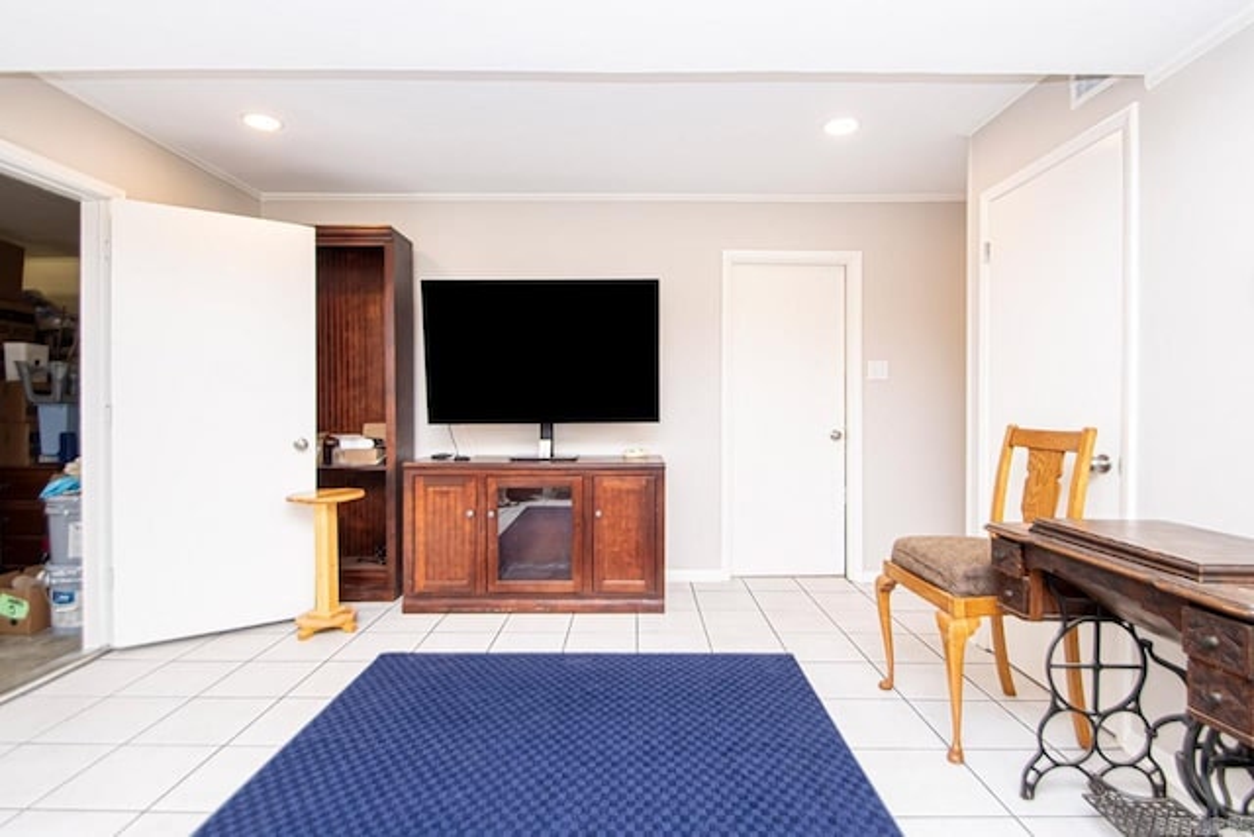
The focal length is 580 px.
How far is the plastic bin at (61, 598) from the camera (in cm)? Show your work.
Opposite edges: (63, 564), (63, 633)
Actual size ≈ 33.2 cm
Size in pixels = 633 - 564 = 69 px
Depth = focal length * actual size / size in pixels = 580 * 33.2 / 69 = 279.1 cm
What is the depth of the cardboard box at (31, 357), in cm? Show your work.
Opposite edges: (3, 361), (48, 361)
Actual size ≈ 26.0 cm
Size in pixels = 48 - 3 = 45 px
Depth = focal length * actual size / size in pixels = 580 * 26.0 / 45 = 335.1 cm
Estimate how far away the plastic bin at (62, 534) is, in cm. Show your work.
Opposite edges: (62, 495), (63, 565)
Actual size ≈ 33.7 cm
Size in pixels = sqrt((63 - 62)^2 + (565 - 495)^2) = 70 px
Depth = focal length * actual size / size in pixels = 580 * 33.7 / 70 = 279.2 cm
